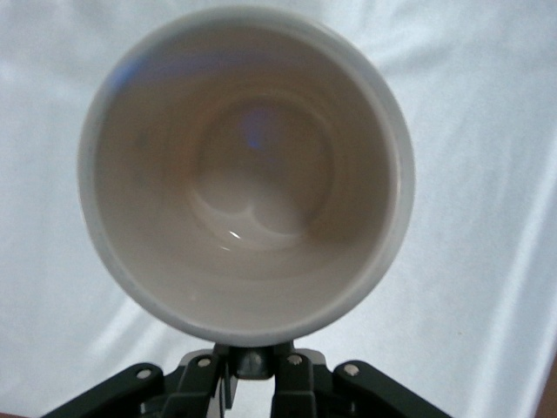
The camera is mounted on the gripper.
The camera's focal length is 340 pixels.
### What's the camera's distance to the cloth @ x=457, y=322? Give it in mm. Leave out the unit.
295

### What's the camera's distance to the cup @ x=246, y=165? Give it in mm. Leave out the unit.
173

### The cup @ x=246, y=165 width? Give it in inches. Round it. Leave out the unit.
4

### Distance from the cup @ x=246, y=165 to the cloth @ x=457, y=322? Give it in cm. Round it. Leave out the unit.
25

